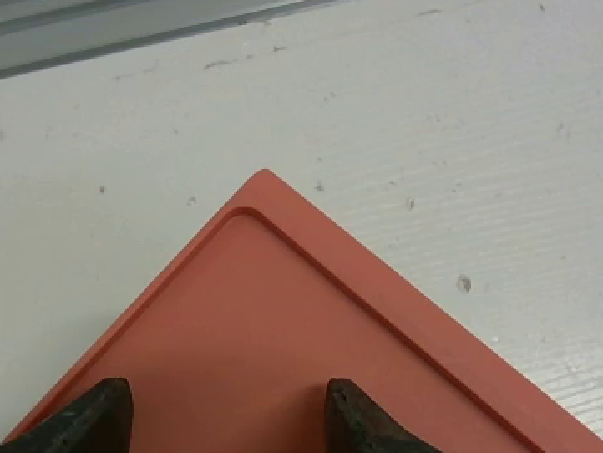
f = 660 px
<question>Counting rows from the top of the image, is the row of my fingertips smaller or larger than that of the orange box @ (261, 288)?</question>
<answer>larger</answer>
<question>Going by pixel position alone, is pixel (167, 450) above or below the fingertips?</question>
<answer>below</answer>
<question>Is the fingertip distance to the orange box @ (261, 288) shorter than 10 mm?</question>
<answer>no</answer>
